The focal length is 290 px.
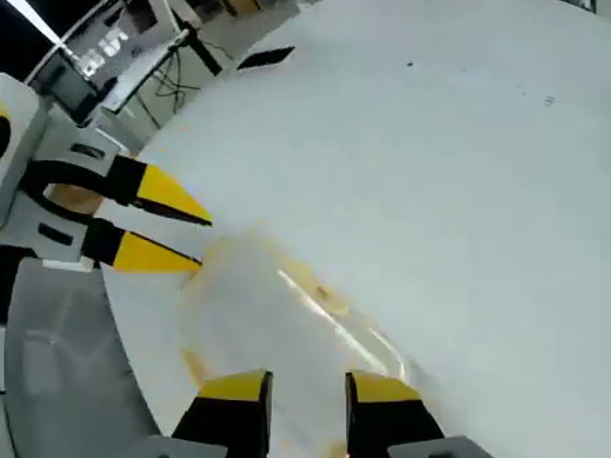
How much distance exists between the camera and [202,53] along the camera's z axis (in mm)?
767

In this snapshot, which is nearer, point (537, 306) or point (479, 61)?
point (537, 306)

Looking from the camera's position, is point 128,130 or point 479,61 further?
point 128,130

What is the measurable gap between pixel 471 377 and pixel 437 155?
0.217 metres

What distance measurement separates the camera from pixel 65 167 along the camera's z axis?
4.85 inches

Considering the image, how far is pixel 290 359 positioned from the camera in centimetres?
23.6

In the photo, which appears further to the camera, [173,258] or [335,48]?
[335,48]

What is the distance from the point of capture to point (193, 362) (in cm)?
27.1

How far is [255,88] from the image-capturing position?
0.516 m

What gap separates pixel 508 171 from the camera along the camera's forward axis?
0.237 metres

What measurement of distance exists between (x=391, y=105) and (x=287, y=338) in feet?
0.999

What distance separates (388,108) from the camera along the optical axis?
0.344 meters

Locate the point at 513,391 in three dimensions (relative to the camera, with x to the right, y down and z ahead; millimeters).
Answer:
(155, 116, 149)

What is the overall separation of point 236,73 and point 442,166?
1.796 feet

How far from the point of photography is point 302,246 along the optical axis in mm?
290

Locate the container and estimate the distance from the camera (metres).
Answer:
(277, 301), 0.270 metres

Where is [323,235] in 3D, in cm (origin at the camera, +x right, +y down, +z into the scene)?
(1.8, 0.6, 28.6)

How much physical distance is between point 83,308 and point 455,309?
0.543 m
